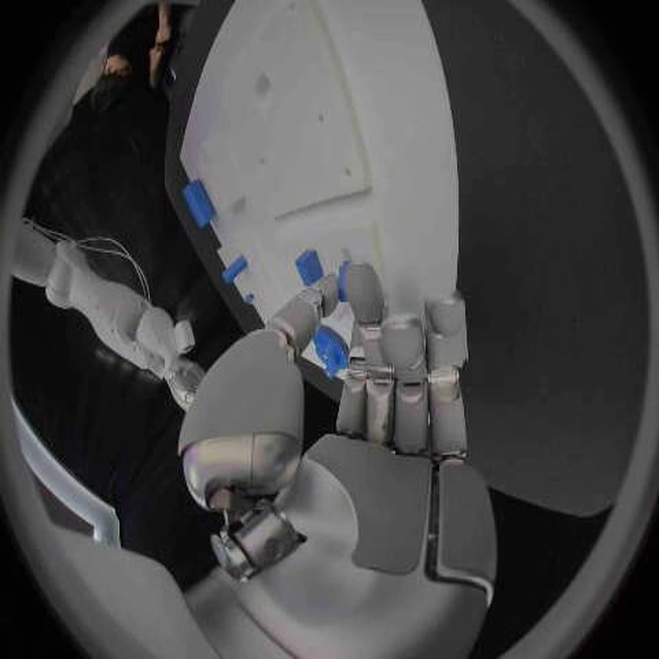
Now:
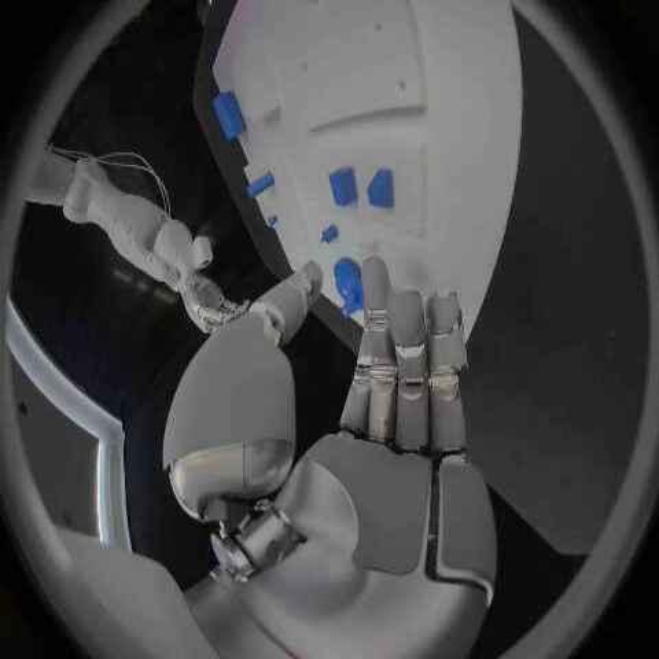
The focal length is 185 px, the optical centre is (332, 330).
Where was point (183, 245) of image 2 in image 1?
[165, 331]
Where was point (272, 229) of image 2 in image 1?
[251, 306]
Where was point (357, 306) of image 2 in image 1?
[338, 367]
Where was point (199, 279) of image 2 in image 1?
[184, 363]
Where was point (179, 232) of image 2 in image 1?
[160, 319]
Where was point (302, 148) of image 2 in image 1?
[270, 235]
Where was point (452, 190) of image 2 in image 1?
[403, 252]
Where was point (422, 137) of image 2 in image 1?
[371, 214]
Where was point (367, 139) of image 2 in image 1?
[324, 222]
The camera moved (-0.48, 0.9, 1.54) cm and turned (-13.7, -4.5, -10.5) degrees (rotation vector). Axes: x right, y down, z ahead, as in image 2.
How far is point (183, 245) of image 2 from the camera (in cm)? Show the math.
In image 1: (165, 331)
Lens distortion: too large to triangulate
Estimated depth ~ 29.3 cm
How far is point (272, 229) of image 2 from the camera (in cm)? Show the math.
In image 1: (251, 306)
Lens distortion: too large to triangulate
Estimated depth ~ 41.4 cm
